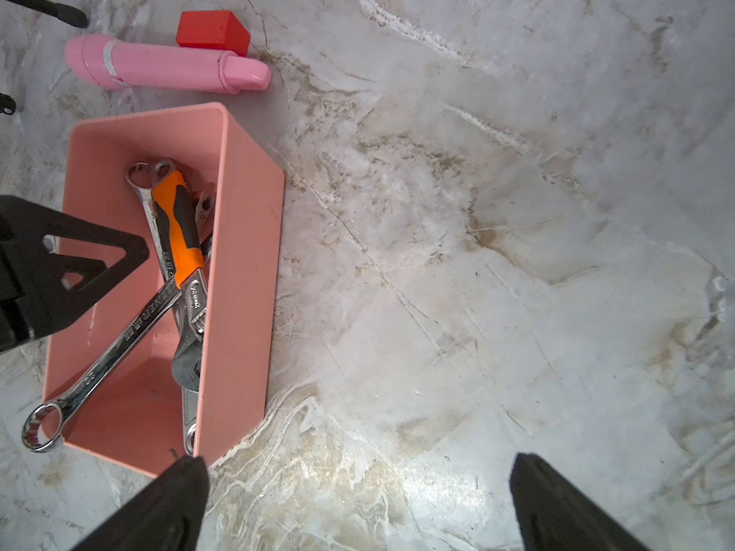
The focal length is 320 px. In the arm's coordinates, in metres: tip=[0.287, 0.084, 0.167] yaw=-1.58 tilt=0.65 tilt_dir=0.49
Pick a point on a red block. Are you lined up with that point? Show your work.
Red block: at (209, 29)
Going straight down, the gripper lands at: (434, 380)
Gap right in the picture ≈ -0.186 m
Gap up in the picture ≈ 0.279 m
Picture right, in the arm's axes = (cos(yaw), sin(yaw)) = (cos(-1.58), sin(-1.58)) = (-0.009, -1.000)
Picture up, in the arm's axes = (-sin(yaw), cos(yaw)) = (1.000, -0.009)
Move = gap right × picture right + gap up × picture up = -0.186 × (-0.009, -1.000) + 0.279 × (1.000, -0.009) = (0.281, 0.183) m
New position = tip + move = (0.287, 0.084) + (0.281, 0.183) = (0.568, 0.267) m
Length of the move = √(0.281² + 0.183²) = 0.335 m
Lined up (within 0.02 m)? 0.335 ≥ 0.02, so no
